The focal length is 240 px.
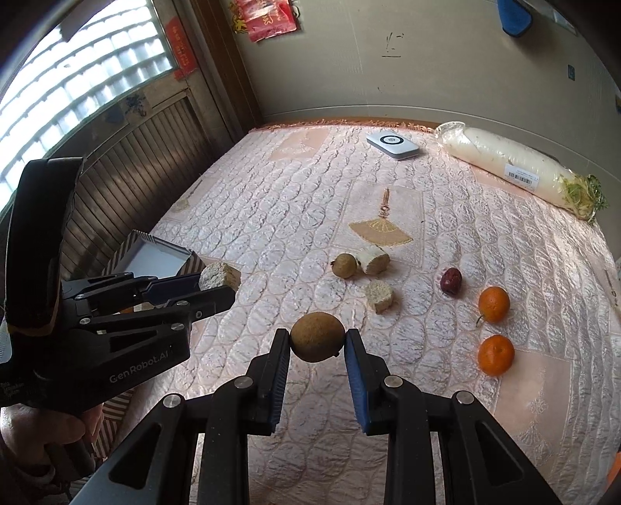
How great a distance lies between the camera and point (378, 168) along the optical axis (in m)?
0.343

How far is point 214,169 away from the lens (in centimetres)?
48.1

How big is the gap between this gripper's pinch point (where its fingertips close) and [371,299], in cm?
9.3

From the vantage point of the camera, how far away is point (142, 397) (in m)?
0.206

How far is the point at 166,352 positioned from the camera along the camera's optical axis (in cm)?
9.2

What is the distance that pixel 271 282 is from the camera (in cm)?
25.9

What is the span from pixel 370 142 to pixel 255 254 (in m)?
0.297

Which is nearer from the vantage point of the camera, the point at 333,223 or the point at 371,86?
the point at 333,223

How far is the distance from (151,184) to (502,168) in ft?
2.420

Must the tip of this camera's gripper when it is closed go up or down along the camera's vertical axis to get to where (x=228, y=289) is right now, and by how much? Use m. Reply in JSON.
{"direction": "up", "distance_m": 0.027}

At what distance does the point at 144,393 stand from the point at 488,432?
0.315 m

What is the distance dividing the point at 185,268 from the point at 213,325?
3.09 inches

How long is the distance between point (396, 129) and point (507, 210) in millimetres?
299

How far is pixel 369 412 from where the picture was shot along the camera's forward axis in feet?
0.220

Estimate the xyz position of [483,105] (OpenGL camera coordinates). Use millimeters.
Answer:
(479, 478, -409)

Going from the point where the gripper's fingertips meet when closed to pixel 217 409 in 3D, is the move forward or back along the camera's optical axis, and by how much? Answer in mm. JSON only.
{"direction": "back", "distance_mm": 66}

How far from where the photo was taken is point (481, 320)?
18.2 centimetres

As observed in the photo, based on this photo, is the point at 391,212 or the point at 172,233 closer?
the point at 391,212

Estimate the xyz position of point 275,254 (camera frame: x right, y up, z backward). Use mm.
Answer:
(-44, 25, -280)

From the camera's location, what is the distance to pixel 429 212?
0.271 m

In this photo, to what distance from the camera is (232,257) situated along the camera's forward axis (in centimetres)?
29.5

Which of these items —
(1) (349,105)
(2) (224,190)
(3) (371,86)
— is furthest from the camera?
(1) (349,105)

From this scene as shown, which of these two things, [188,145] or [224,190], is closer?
[224,190]

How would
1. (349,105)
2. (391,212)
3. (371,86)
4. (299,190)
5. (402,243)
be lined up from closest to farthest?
1. (402,243)
2. (391,212)
3. (299,190)
4. (371,86)
5. (349,105)

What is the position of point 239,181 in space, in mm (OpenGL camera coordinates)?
(-137, 179, -413)

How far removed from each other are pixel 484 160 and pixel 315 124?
401 mm

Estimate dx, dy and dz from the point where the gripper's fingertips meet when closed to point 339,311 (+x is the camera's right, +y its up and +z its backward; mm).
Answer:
(25, 3, -94)
